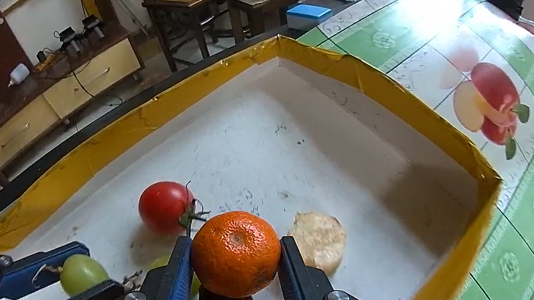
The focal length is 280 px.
Q1. Please check if the orange at (237, 249)'s width goes beyond 2.2 inches. (yes/no)
A1. No

Q2. How far does the camera sit from the orange at (237, 249) (inches)?
A2. Approx. 4.0 inches

